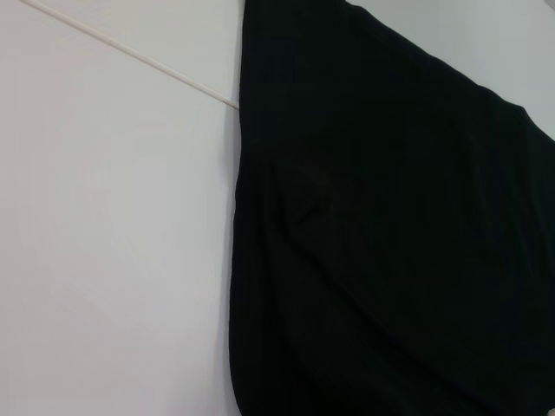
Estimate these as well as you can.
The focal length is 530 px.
How far off is pixel (157, 68) from whoever took this picture, in cm? Number only.
27.8
I'm wondering how far pixel (64, 110) is from pixel (28, 136). I need it in cm. Number only.
2.3
Camera-to-pixel (159, 318) range, in cm? Number only.
21.3
Pixel (159, 318) and pixel (244, 294): distance, in cm? Number only.
4.2
Calculate the distance from pixel (76, 126) to pixel (157, 68). I need it in cm. Number only.
6.5
How far back from the lens is pixel (178, 254), in cm? Number only.
23.2
